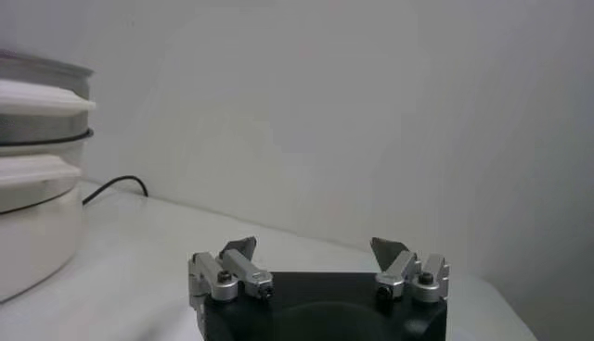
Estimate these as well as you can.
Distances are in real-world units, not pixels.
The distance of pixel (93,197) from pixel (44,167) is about 12.2 in.
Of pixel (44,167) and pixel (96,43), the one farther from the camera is pixel (96,43).
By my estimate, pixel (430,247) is 19.9 in from the camera.
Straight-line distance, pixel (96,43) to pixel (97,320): 21.8 in.
